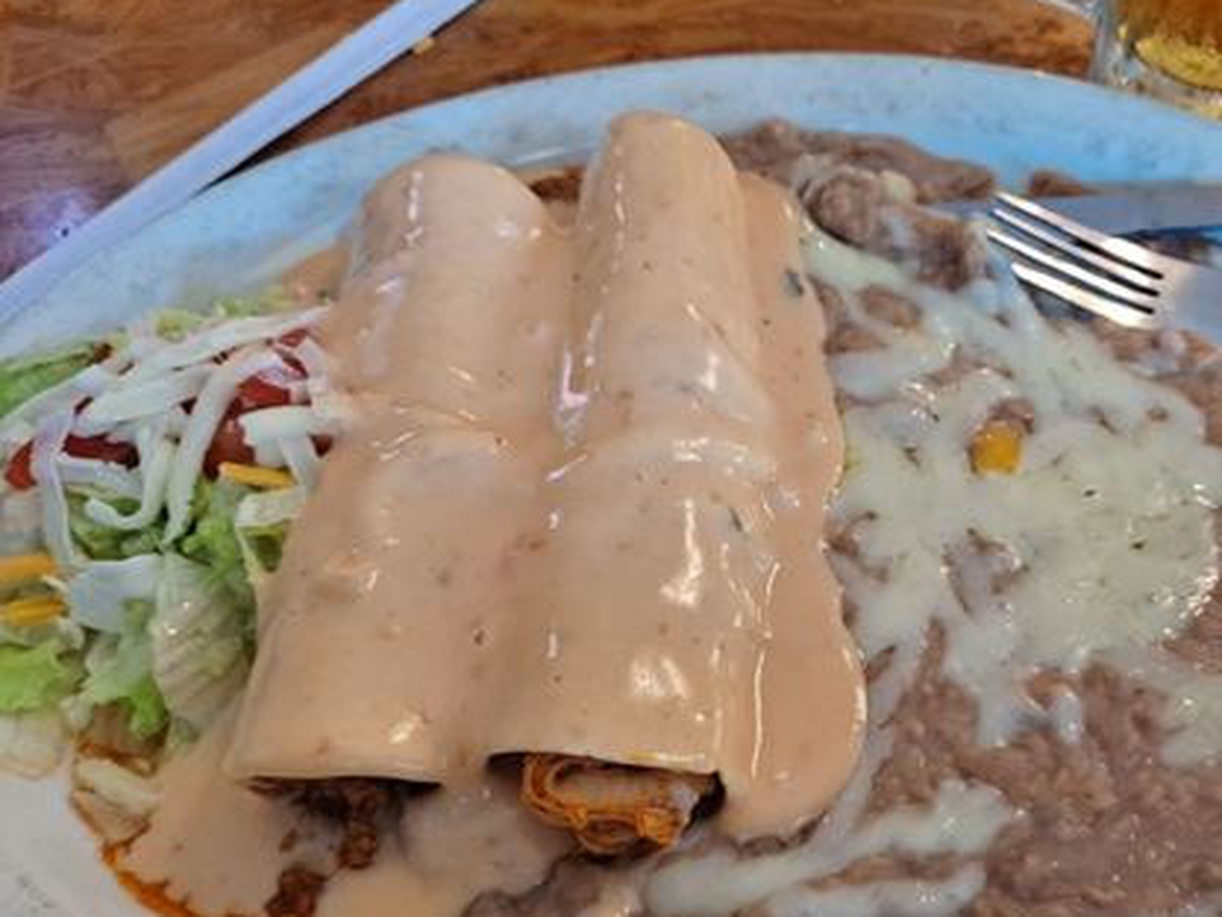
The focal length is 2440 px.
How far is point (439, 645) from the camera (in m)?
0.412
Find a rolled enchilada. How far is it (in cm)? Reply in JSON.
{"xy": [571, 509], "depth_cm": 42.5}
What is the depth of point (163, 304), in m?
0.503
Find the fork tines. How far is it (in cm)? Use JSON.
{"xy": [1076, 260], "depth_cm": 49.5}
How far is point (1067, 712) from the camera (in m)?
0.421
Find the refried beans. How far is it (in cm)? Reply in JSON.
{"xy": [1053, 750], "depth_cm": 41.8}
